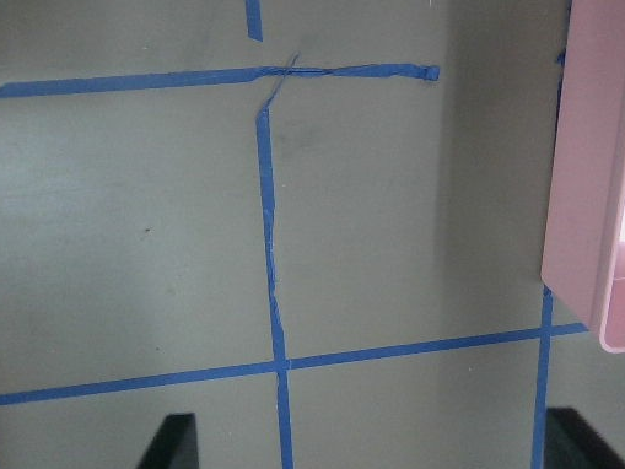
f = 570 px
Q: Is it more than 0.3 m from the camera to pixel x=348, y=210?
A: Yes
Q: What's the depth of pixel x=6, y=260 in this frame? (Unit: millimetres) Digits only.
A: 423
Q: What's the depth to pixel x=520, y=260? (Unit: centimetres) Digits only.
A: 48.0
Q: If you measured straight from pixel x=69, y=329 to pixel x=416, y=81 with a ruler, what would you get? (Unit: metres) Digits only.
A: 0.327
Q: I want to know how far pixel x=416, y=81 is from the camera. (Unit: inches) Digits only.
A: 16.6
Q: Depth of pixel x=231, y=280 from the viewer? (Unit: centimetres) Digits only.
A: 45.1
